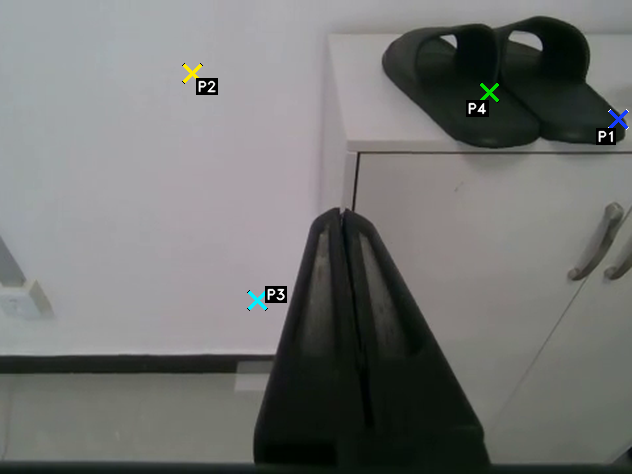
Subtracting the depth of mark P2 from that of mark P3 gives 9.0 inches.
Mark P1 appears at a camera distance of 10.2 inches.
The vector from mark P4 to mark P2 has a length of 12.3 inches.
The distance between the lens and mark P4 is 11.0 inches.
